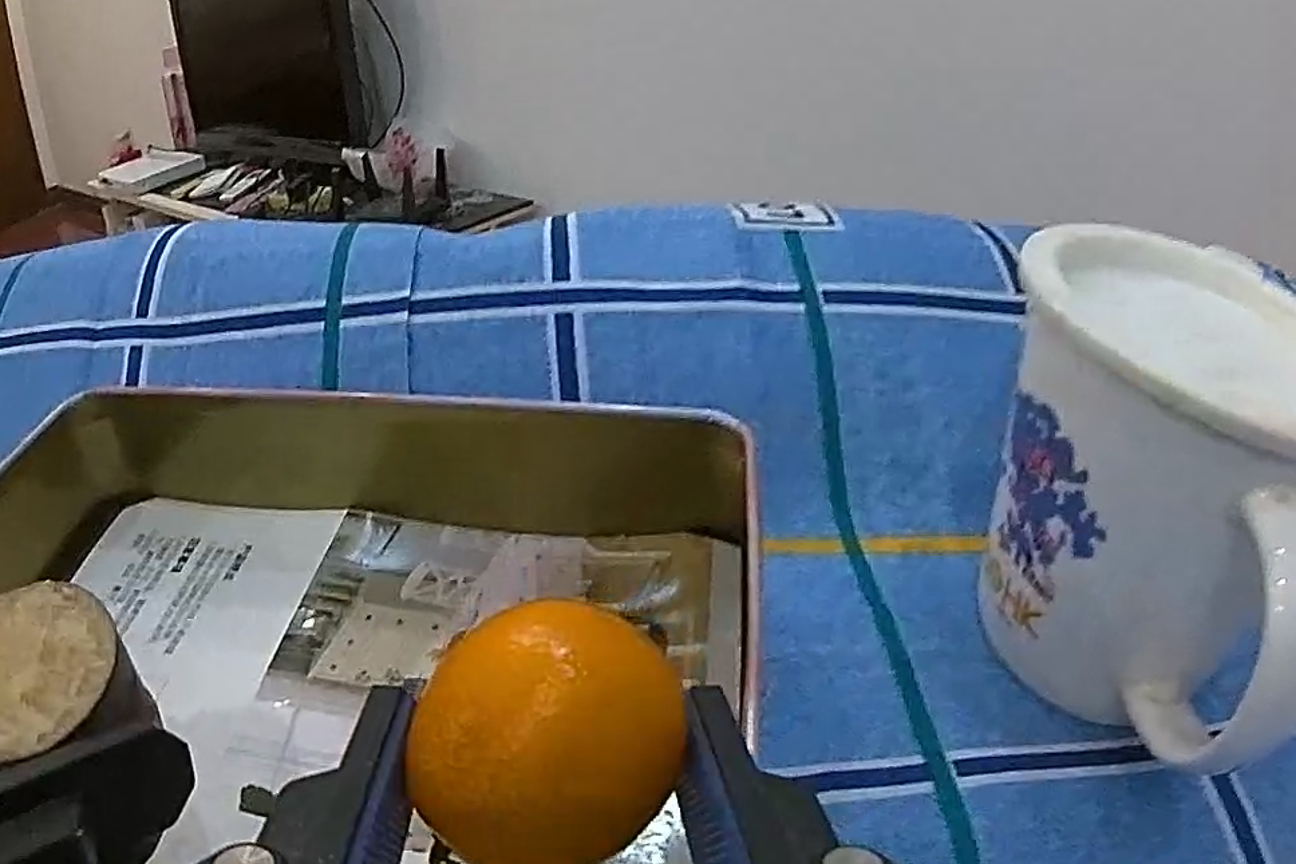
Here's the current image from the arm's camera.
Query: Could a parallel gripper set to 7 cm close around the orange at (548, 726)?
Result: Yes.
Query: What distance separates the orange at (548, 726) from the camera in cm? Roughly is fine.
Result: Roughly 10 cm.
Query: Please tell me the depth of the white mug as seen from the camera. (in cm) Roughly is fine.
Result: Roughly 11 cm.
